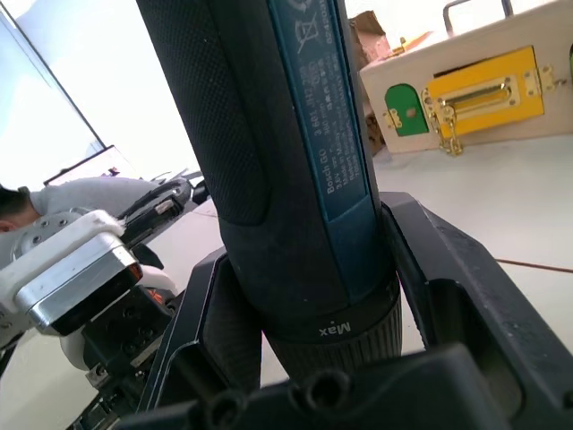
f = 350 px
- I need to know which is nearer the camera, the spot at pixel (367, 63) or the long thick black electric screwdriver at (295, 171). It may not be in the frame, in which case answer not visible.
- the long thick black electric screwdriver at (295, 171)
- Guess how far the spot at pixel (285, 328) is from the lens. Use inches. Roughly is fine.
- approximately 3 inches
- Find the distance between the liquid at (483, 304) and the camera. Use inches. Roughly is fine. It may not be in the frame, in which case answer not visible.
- not visible
